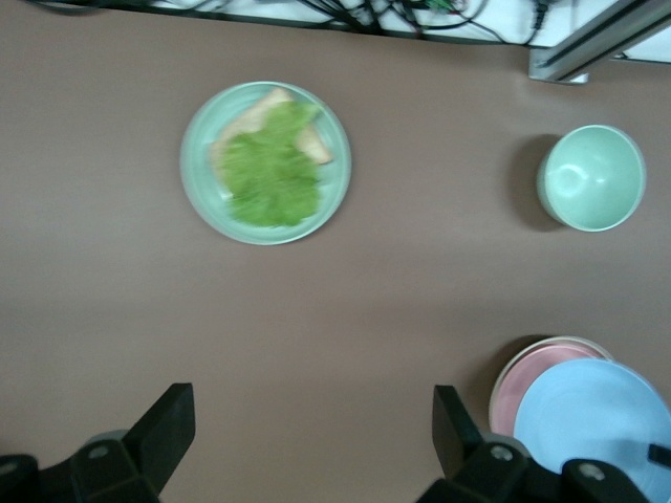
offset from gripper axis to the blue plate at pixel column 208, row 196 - left: 151 millimetres and up: 106 millimetres
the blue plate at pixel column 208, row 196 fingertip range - 391 millimetres
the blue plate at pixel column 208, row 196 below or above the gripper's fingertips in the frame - above
